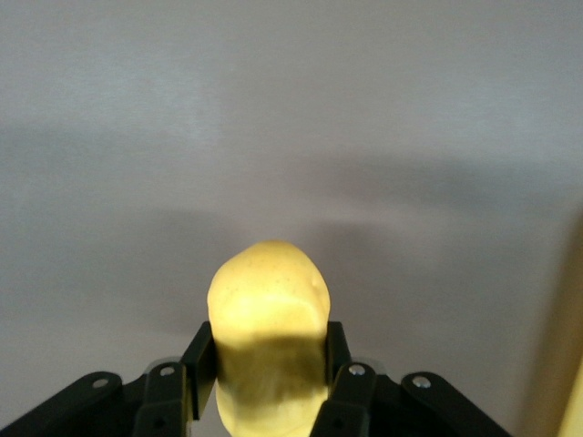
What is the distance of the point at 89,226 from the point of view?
0.243 meters

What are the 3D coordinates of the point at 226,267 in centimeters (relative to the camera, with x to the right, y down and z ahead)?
(-2.7, 1.8, 14.1)

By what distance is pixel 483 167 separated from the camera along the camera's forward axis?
22.6 cm

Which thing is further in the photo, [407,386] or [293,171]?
[293,171]

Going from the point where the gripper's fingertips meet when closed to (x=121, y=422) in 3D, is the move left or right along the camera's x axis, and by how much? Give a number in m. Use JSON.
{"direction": "left", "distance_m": 0.041}

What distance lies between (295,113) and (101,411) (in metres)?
0.182

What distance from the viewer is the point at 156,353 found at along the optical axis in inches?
10.34

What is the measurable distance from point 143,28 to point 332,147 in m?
0.136

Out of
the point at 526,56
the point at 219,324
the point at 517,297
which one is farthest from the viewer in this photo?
the point at 517,297

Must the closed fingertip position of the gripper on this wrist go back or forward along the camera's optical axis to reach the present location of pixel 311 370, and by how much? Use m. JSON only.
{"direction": "back", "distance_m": 0.033}

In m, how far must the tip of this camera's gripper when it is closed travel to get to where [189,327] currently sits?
0.115

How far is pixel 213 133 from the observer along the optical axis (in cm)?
22.6

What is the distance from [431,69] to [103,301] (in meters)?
0.272

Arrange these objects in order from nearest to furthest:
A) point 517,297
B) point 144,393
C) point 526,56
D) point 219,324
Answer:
point 144,393 → point 219,324 → point 526,56 → point 517,297

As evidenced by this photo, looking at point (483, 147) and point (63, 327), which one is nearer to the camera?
point (483, 147)

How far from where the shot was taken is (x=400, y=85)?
0.216m

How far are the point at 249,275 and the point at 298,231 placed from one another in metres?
0.109

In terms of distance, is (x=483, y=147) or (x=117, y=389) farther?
(x=483, y=147)

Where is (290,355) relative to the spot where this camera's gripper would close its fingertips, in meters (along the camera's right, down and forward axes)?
(0.009, -0.014, -0.036)

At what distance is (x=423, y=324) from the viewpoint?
0.252 metres

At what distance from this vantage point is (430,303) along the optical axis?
0.248 m

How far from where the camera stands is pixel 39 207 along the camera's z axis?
24.0 centimetres

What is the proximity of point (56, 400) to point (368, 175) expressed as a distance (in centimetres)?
19.2

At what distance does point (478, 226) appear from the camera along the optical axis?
0.235 meters

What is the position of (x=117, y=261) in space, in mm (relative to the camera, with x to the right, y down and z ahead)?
(-124, 28, 248)

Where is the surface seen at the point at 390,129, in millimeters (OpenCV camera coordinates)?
(61, -59, 222)

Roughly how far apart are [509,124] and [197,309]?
0.795 ft
